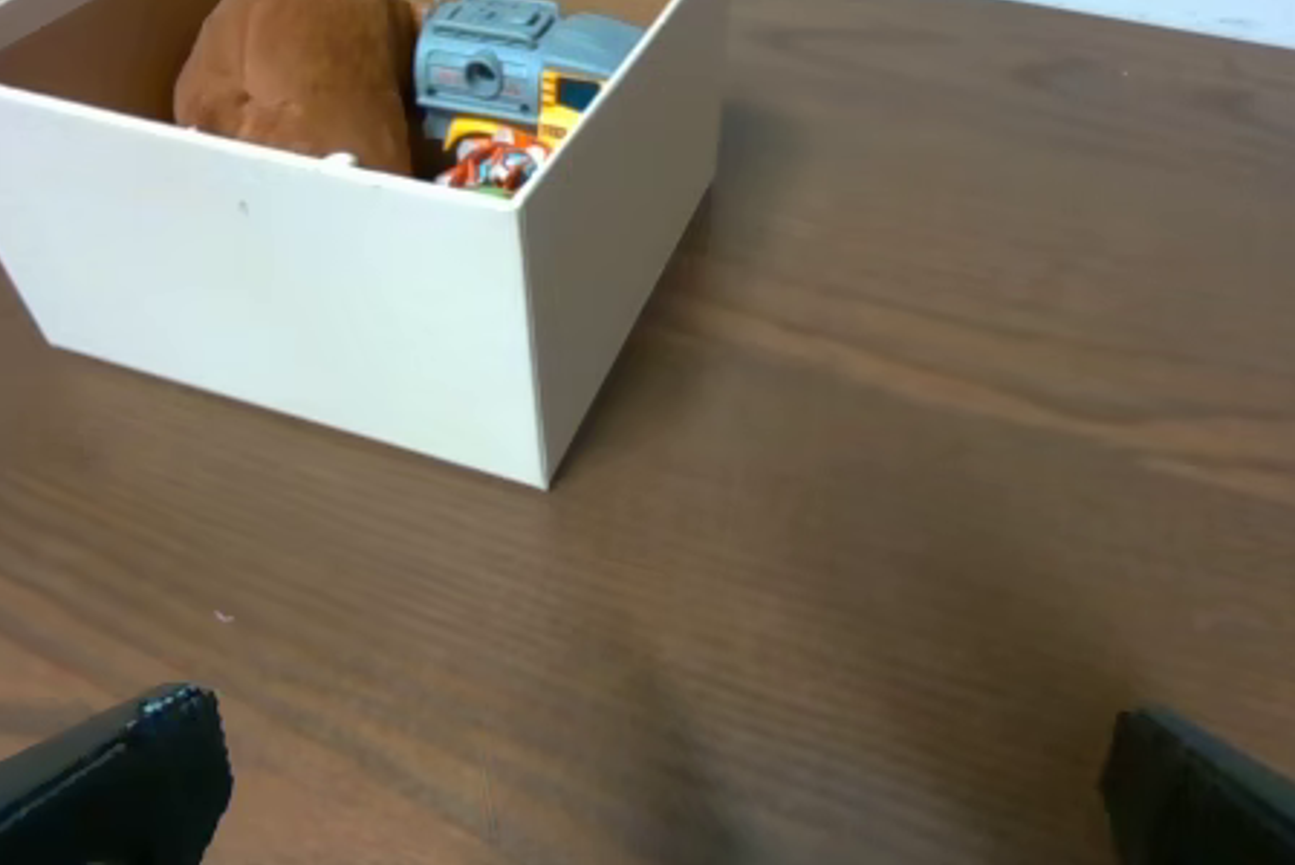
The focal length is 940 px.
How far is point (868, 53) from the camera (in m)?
0.487
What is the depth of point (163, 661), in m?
0.242
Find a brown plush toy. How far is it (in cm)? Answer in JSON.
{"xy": [296, 82], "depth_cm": 31.0}
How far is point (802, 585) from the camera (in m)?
0.264
